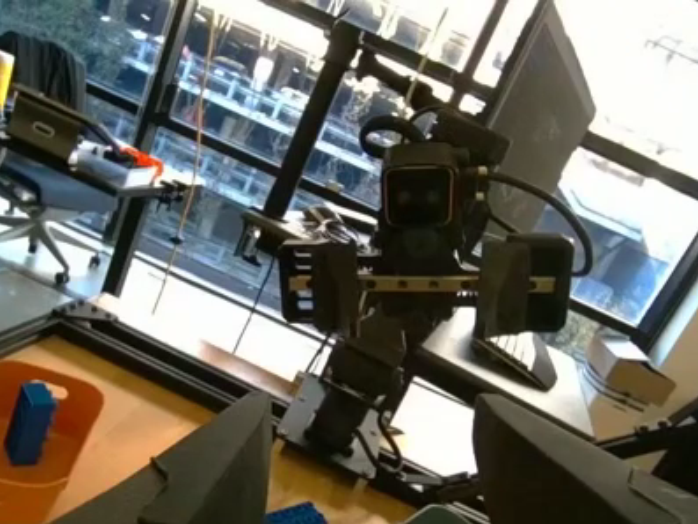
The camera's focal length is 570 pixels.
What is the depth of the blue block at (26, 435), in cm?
47.5
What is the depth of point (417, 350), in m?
1.063
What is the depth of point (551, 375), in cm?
123.7
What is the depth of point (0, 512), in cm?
40.1
